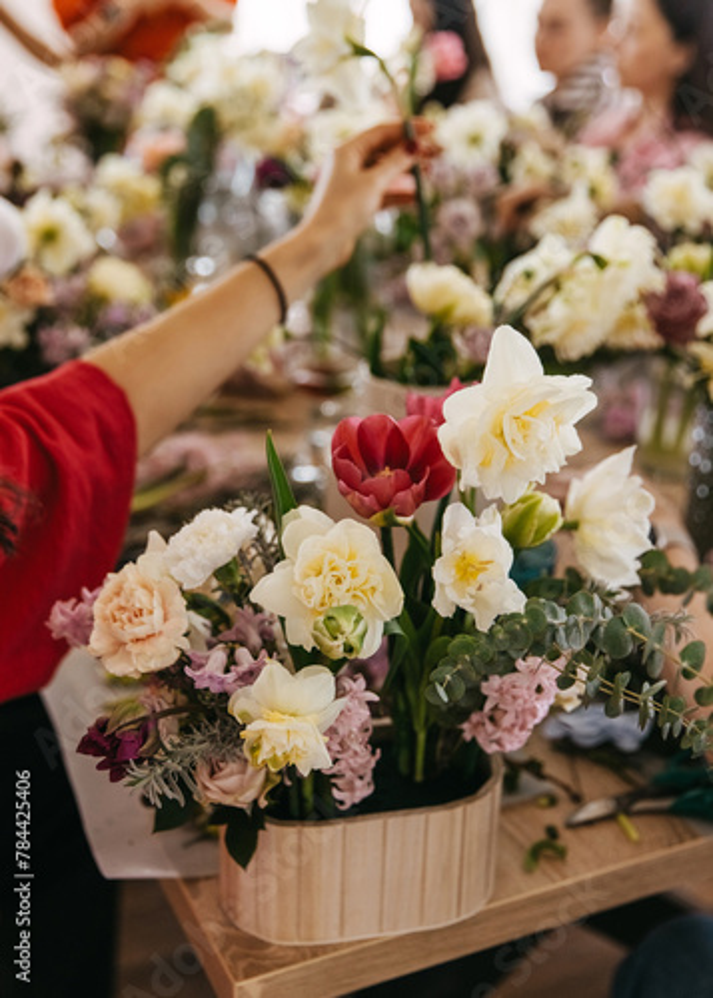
Taking depth into account, the glass vase in background seen at x=668, y=420 and the white paper on table seen at x=112, y=799 are 92.8 cm apart.
Seen from the camera, of the glass vase in background seen at x=668, y=420 and the white paper on table the further one is the glass vase in background.
The cream colored vase seen at x=368, y=873 lies at roughly 105.0 cm from the camera.
